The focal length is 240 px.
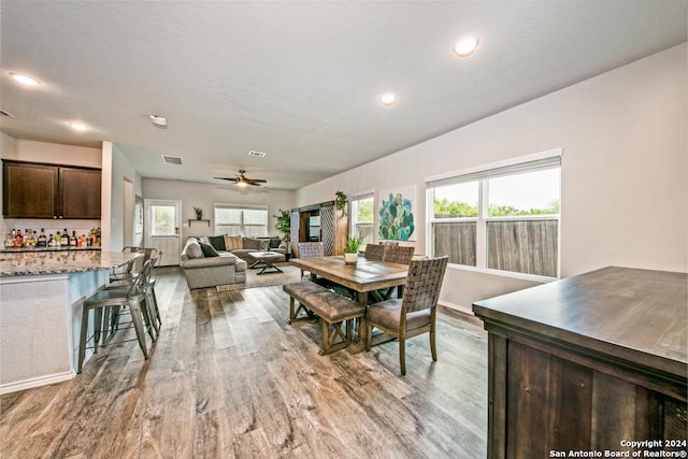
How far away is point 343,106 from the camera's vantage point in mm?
2898

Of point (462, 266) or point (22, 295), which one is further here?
point (462, 266)

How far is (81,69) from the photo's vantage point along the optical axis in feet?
7.14

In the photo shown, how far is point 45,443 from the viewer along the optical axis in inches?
54.6

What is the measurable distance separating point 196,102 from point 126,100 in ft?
2.50

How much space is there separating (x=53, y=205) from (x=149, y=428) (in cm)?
465

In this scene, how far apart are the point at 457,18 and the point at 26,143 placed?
638 centimetres

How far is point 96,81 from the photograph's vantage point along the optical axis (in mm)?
2355

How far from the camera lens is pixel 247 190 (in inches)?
342

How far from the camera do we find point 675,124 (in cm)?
190

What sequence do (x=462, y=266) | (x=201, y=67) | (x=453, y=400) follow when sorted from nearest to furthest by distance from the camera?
(x=453, y=400) → (x=201, y=67) → (x=462, y=266)

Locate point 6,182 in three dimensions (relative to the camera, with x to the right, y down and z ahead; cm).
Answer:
(-516, -72, 375)

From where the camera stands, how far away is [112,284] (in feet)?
9.49

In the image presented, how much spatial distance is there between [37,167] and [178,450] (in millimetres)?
5235

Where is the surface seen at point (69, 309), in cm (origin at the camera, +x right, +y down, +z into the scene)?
(-221, 64, 197)

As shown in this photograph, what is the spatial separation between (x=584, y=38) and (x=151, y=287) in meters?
4.61

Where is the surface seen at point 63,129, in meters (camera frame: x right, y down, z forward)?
(-4.08, -1.46, 3.57)

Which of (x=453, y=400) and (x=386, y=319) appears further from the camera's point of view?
(x=386, y=319)

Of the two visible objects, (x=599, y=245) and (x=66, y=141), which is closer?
(x=599, y=245)

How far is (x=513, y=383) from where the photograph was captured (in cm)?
82

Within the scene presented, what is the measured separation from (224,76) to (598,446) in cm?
315

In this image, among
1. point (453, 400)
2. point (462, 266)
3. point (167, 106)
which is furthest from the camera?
point (462, 266)

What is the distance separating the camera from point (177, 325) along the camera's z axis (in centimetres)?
304
